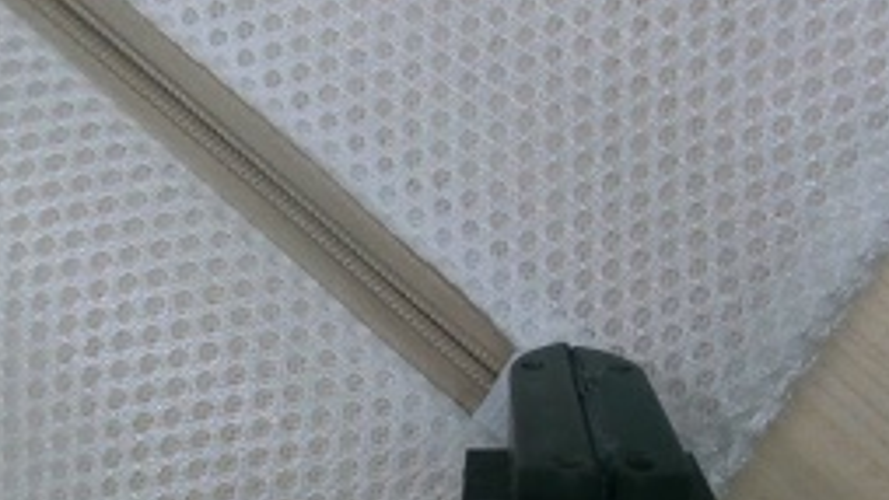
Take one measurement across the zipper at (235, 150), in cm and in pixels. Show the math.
Actual size ≈ 1.3 cm
Edge pixels: (209, 181), (262, 121)
Size in pixels = √((262 − 209)² + (181 − 121)²) = 80 px
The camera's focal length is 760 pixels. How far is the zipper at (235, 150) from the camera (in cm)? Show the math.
Distance from the camera = focal length × actual size ÷ size in pixels = 760 × 1.3 ÷ 80 = 12.3 cm
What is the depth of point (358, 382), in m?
0.116
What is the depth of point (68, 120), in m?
0.127
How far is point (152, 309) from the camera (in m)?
0.125
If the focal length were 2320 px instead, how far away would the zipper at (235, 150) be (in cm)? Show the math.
Distance from the camera = focal length × actual size ÷ size in pixels = 2320 × 1.3 ÷ 80 = 37.7 cm
